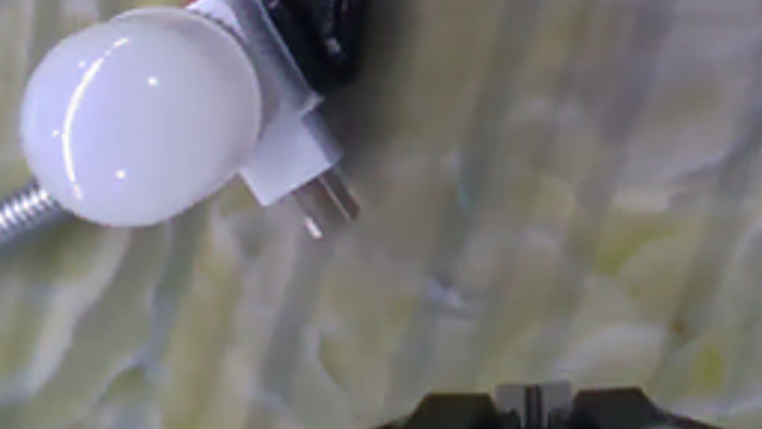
camera-to-bulb at (144, 111) distance ... 31 cm.
gripper opening for the bulb at (144, 111) ... 5 cm.
